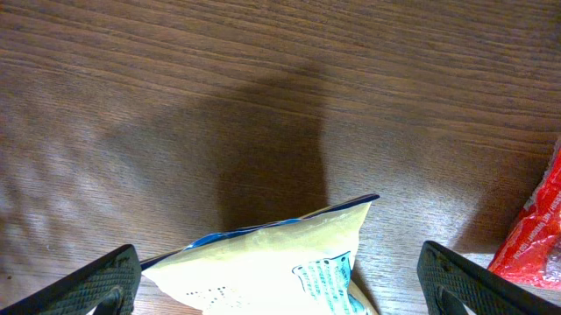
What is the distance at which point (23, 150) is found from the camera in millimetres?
183

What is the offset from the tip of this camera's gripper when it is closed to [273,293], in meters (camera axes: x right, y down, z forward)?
(-0.003, 0.042, 0.063)

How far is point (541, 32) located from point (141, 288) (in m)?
0.319

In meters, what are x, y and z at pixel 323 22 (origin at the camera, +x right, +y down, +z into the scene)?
(0.022, -0.073, 0.153)

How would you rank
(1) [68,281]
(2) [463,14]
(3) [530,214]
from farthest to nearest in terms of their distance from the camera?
(3) [530,214] > (2) [463,14] > (1) [68,281]

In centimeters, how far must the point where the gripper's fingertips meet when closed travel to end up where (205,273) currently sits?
7.3

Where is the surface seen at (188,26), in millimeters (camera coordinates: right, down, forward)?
(-50, -72, 154)

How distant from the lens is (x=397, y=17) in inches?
5.98

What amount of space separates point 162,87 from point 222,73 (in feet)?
0.121

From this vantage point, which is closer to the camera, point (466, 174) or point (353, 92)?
point (353, 92)

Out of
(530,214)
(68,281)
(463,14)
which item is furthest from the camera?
(530,214)

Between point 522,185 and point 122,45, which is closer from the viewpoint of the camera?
point 122,45

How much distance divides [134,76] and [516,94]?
0.226m

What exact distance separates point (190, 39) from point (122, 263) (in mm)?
121

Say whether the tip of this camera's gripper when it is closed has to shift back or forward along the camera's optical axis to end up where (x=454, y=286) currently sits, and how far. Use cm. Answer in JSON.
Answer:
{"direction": "back", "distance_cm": 1.9}

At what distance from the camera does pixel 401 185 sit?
0.630 ft

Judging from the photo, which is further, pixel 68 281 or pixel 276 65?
pixel 276 65

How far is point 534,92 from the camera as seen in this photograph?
167 mm

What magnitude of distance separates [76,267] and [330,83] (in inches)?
9.33

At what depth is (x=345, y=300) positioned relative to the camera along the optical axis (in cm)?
15.4

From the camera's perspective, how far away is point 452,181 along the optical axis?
0.627ft

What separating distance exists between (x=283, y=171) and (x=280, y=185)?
1.1cm

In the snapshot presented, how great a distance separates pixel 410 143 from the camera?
0.180 meters

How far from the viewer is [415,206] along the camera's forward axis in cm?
19.9

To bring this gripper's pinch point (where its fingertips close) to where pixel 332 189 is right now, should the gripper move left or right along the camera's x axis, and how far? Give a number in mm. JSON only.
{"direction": "right", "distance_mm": 36}

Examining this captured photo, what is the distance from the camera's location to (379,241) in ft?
0.693

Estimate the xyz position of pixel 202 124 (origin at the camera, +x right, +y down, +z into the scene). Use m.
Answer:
(-0.049, -0.021, 0.176)
